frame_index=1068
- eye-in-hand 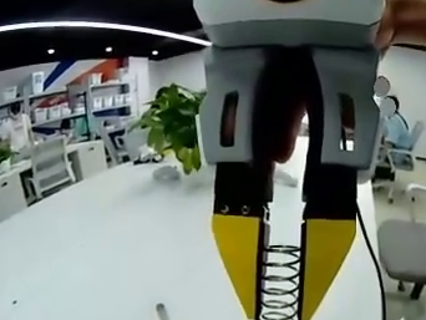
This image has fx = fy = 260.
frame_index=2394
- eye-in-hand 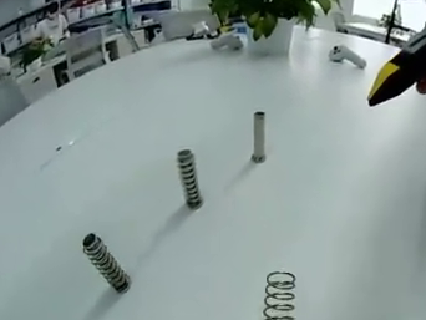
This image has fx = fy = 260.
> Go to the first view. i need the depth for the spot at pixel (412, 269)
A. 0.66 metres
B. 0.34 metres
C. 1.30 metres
A
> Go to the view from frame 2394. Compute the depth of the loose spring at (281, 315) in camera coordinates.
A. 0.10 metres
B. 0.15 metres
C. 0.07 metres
B
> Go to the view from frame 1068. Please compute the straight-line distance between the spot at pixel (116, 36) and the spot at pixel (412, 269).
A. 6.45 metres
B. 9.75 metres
A
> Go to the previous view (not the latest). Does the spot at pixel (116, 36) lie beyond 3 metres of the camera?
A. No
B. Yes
B
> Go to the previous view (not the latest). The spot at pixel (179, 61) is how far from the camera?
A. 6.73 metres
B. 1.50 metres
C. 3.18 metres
A
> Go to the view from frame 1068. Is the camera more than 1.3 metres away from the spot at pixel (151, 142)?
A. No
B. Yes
A
